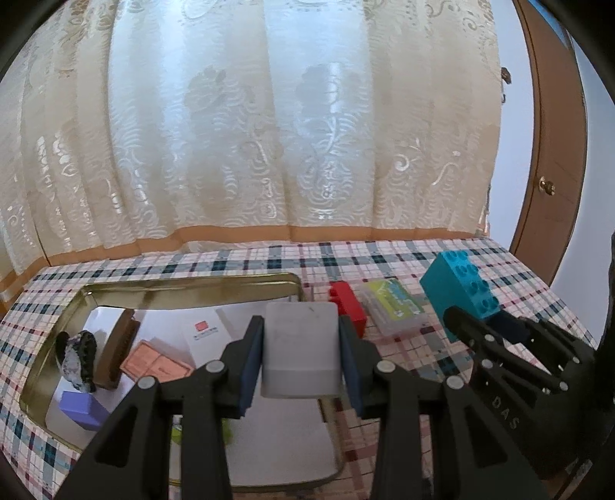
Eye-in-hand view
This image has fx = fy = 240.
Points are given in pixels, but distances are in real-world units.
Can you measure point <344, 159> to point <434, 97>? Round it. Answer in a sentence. It comes to 8 inches.
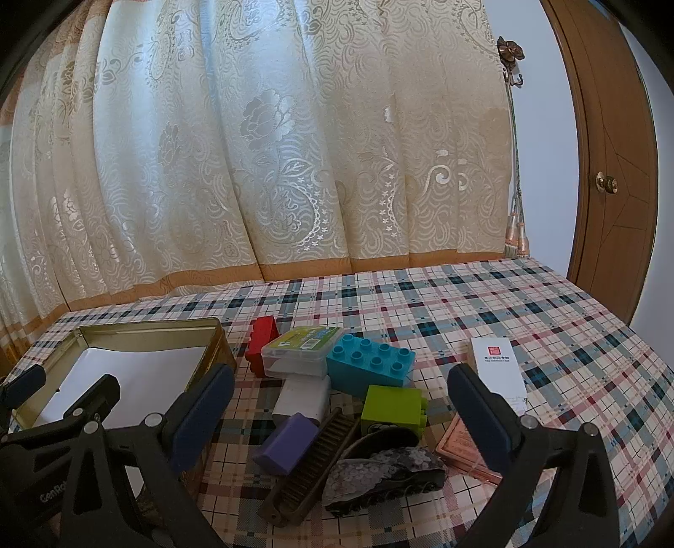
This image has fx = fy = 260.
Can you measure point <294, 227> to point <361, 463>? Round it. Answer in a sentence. It comes to 13 inches.
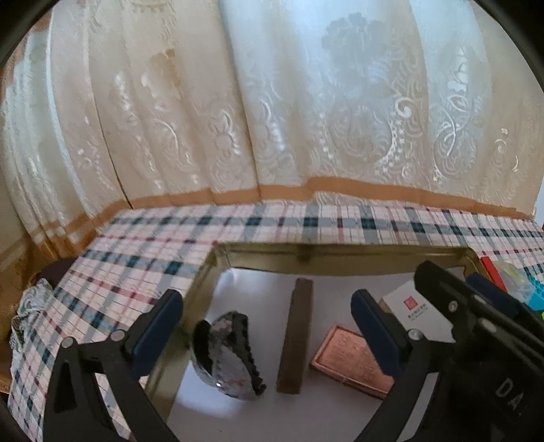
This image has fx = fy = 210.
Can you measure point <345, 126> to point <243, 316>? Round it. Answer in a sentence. It comes to 11 inches.
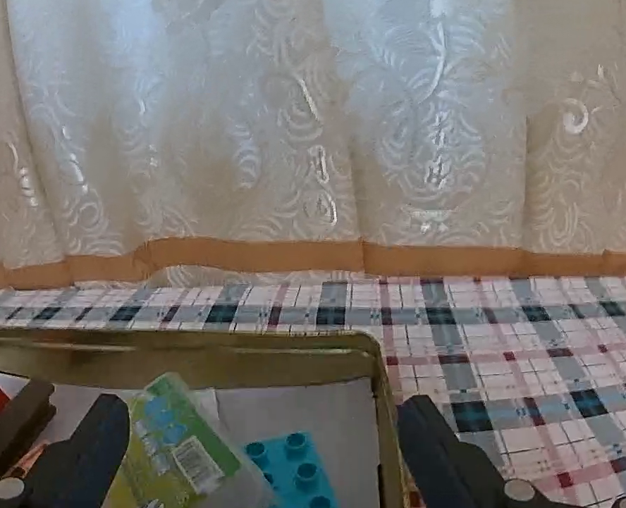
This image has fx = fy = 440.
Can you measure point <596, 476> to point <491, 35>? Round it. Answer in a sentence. It comes to 12 inches.
